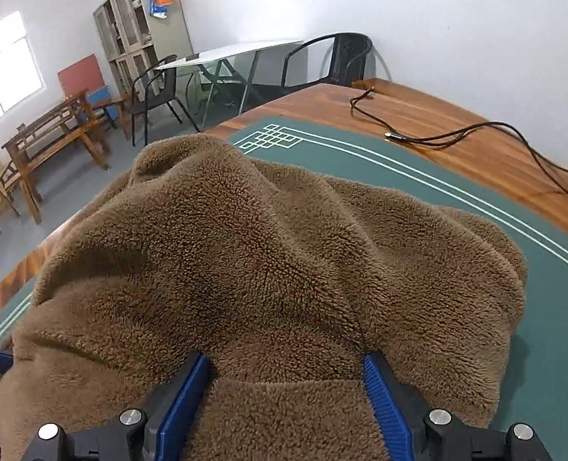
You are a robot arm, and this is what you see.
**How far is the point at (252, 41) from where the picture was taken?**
2164 millimeters

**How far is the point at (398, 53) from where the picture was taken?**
1479 millimeters

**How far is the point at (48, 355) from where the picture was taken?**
89 millimeters

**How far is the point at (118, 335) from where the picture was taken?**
97 millimeters

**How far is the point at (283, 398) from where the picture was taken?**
82 millimeters

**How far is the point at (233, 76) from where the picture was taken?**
2013 millimeters

